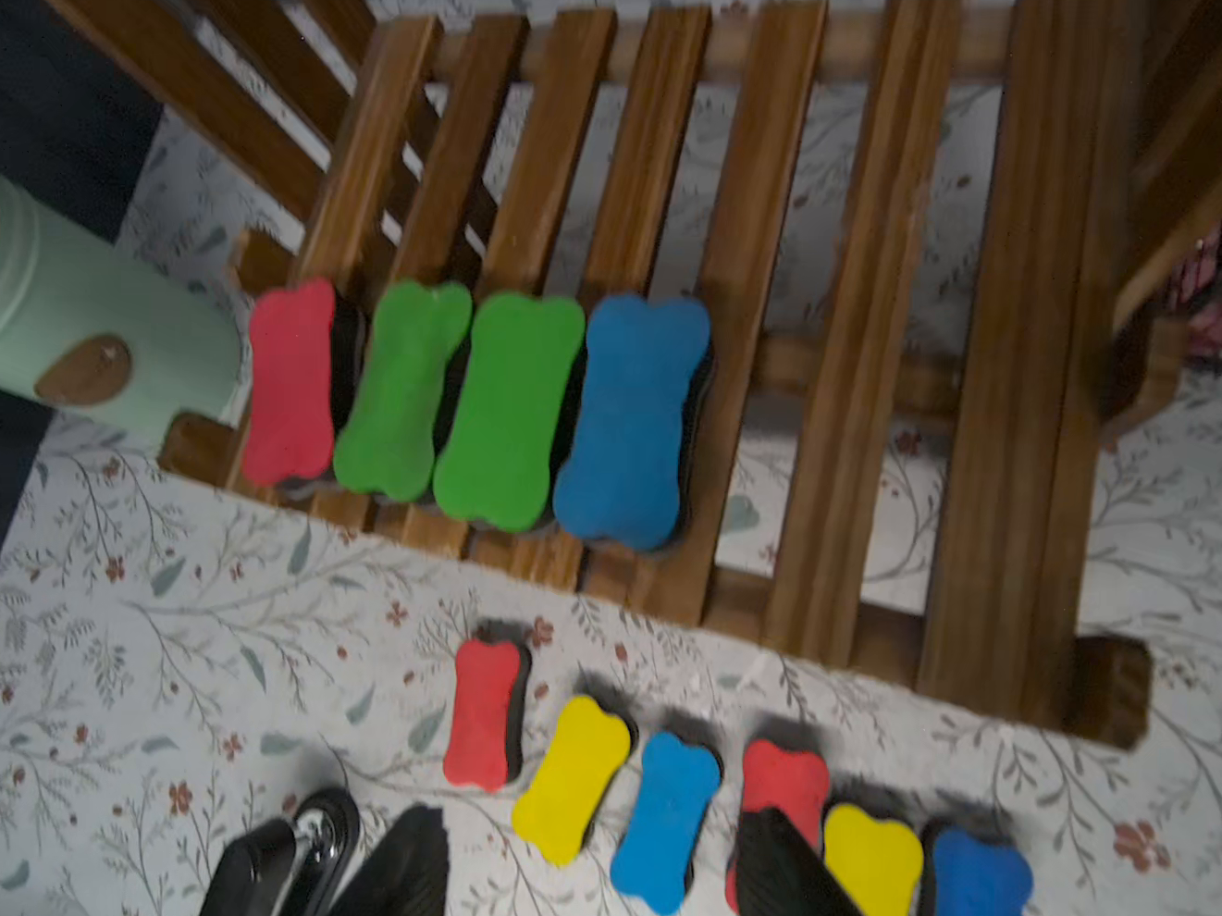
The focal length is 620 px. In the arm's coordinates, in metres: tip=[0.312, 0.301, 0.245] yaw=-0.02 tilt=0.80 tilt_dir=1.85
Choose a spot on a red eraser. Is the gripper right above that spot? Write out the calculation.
Red eraser: at (782, 778)
Going straight down, the gripper lands at: (735, 735)
Offset right in the picture ~ 0.021 m
Offset up in the picture ~ -0.016 m
Picture right, in the arm's axes = (cos(yaw), sin(yaw)) = (cos(-0.02), sin(-0.02)) = (1.000, -0.020)
Picture up, in the arm's axes = (-sin(yaw), cos(yaw)) = (0.020, 1.000)
Move = offset right * picture right + offset up * picture up = 0.021 * (1.000, -0.020) + (-0.016) * (0.020, 1.000) = (0.021, -0.016) m
Target = tip + move = (0.312, 0.301) + (0.021, -0.016) = (0.333, 0.285) m
Distance to move = sqrt(0.021**2 + (-0.016)**2) = 0.026 m
Lined up (within 0.02 m)? 0.026 >= 0.02, so no
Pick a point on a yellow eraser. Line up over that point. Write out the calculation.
Yellow eraser: at (590, 747)
Going straight down, the gripper lands at: (735, 735)
Offset right in the picture ~ -0.070 m
Offset up in the picture ~ -0.005 m
Picture right, in the arm's axes = (cos(yaw), sin(yaw)) = (cos(-0.02), sin(-0.02)) = (1.000, -0.020)
Picture up, in the arm's axes = (-sin(yaw), cos(yaw)) = (0.020, 1.000)
Move = offset right * picture right + offset up * picture up = -0.070 * (1.000, -0.020) + (-0.005) * (0.020, 1.000) = (-0.070, -0.004) m
Target = tip + move = (0.312, 0.301) + (-0.070, -0.004) = (0.242, 0.297) m
Distance to move = sqrt((-0.070)**2 + (-0.004)**2) = 0.070 m
Lined up already (within 0.02 m)? 0.070 >= 0.02, so no
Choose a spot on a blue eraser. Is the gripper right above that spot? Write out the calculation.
Blue eraser: at (621, 481)
Going straight down, the gripper lands at: (735, 735)
Offset right in the picture ~ -0.013 m
Offset up in the picture ~ 0.074 m
Picture right, in the arm's axes = (cos(yaw), sin(yaw)) = (cos(-0.02), sin(-0.02)) = (1.000, -0.020)
Picture up, in the arm's axes = (-sin(yaw), cos(yaw)) = (0.020, 1.000)
Move = offset right * picture right + offset up * picture up = -0.013 * (1.000, -0.020) + 0.074 * (0.020, 1.000) = (-0.012, 0.074) m
Target = tip + move = (0.312, 0.301) + (-0.012, 0.074) = (0.300, 0.375) m
Distance to move = sqrt((-0.012)**2 + 0.074**2) = 0.075 m
Lined up (within 0.02 m)? 0.075 >= 0.02, so no
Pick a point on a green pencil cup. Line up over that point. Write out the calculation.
Green pencil cup: at (66, 323)
Going straight down, the gripper lands at: (735, 735)
Offset right in the picture ~ -0.341 m
Offset up in the picture ~ 0.197 m
Picture right, in the arm's axes = (cos(yaw), sin(yaw)) = (cos(-0.02), sin(-0.02)) = (1.000, -0.020)
Picture up, in the arm's axes = (-sin(yaw), cos(yaw)) = (0.020, 1.000)
Move = offset right * picture right + offset up * picture up = -0.341 * (1.000, -0.020) + 0.197 * (0.020, 1.000) = (-0.337, 0.204) m
Target = tip + move = (0.312, 0.301) + (-0.337, 0.204) = (-0.025, 0.505) m
Distance to move = sqrt((-0.337)**2 + 0.204**2) = 0.394 m
Lined up already (within 0.02 m)? 0.394 >= 0.02, so no
